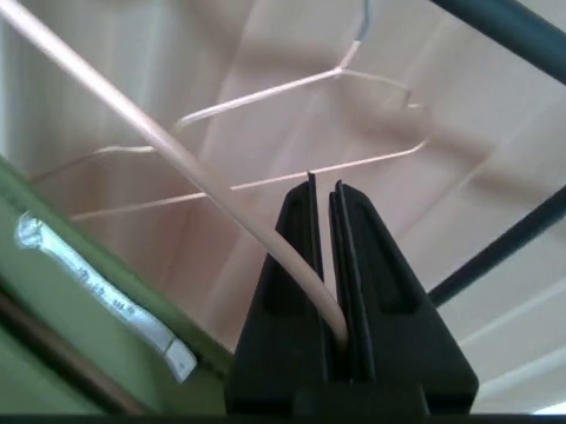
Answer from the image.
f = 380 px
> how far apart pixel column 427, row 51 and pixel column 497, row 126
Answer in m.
0.142 metres.
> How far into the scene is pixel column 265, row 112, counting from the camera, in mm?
500 millimetres.
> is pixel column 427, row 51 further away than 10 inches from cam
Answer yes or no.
Yes.
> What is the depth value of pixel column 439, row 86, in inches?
16.7 inches.
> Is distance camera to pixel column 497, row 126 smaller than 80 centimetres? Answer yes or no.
Yes.
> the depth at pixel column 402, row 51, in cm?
40.8 centimetres.
